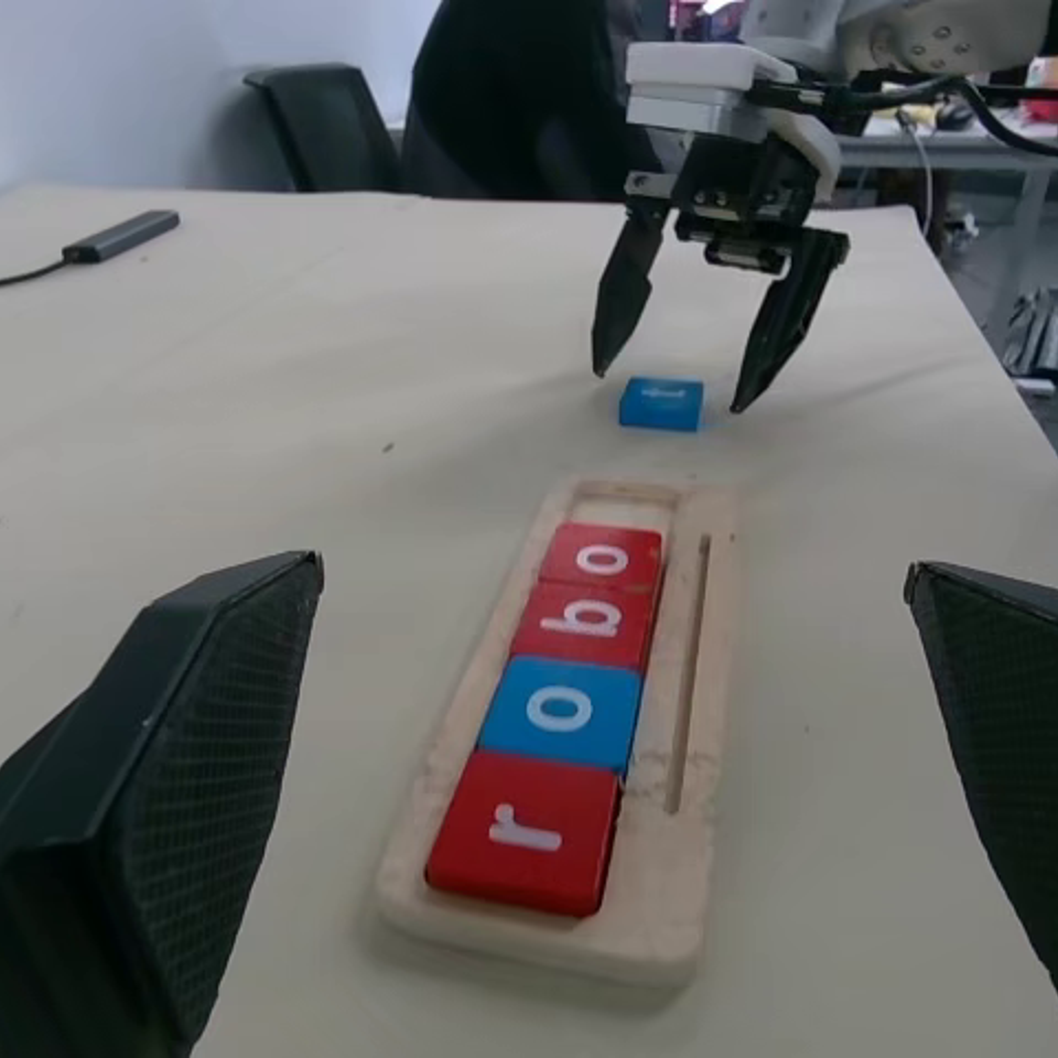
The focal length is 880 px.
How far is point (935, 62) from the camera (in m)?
0.307
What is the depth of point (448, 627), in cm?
23.7
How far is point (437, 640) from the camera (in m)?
0.233
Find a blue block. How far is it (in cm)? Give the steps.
Position in the image: (558, 710)
Opposite edges: (494, 697), (636, 725)
Size in the image = sqrt((636 - 494)**2 + (725 - 697)**2) = 145 px
Actual size ~ 3.3 cm
Distance from the camera = focal length * actual size / size in the image = 880 * 3.3 / 145 = 20.0 cm
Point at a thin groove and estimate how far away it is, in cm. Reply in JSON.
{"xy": [704, 545], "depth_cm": 26.6}
